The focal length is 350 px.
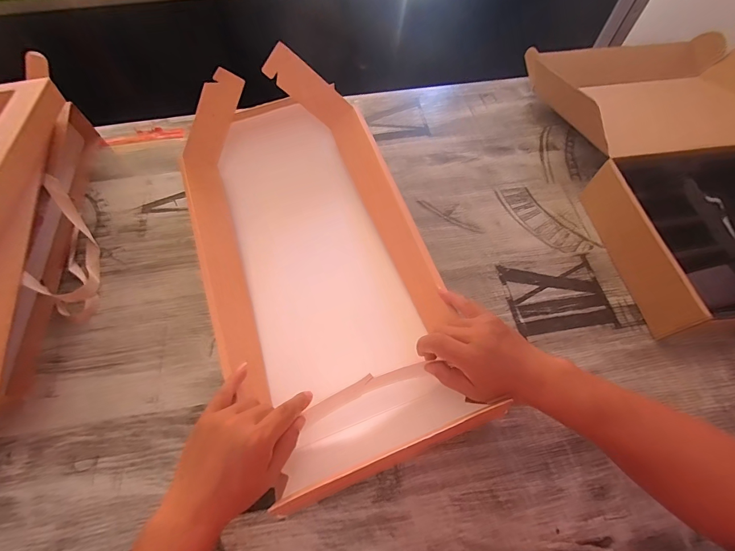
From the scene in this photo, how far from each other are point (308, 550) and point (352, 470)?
8.8cm

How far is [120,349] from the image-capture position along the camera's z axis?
18.84 inches

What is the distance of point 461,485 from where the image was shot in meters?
0.396

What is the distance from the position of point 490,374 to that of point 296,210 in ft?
1.311

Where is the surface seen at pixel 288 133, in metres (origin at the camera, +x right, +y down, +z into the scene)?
(-0.150, -0.271, 0.659)

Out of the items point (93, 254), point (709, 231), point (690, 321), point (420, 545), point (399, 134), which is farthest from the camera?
point (399, 134)

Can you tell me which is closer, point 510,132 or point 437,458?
point 437,458

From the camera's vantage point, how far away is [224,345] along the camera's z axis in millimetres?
416

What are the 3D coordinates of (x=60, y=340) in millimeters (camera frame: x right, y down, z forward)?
(-432, 91, 485)

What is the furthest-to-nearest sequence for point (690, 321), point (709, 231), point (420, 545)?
point (709, 231) → point (690, 321) → point (420, 545)

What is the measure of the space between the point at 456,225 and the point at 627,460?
1.182 feet

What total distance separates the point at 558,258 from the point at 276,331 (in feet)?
1.442

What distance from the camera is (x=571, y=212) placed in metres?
0.572

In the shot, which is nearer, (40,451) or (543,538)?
(543,538)

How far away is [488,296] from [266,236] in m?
0.354

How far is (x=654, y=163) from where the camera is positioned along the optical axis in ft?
1.600

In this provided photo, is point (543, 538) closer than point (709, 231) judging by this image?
Yes

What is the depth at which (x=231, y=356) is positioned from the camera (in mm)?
413

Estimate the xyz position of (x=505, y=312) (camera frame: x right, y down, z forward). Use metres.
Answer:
(0.196, 0.053, 0.492)

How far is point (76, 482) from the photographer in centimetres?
40.4

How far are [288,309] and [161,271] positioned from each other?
0.669 feet

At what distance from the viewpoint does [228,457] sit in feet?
1.025

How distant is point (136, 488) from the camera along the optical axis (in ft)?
1.311
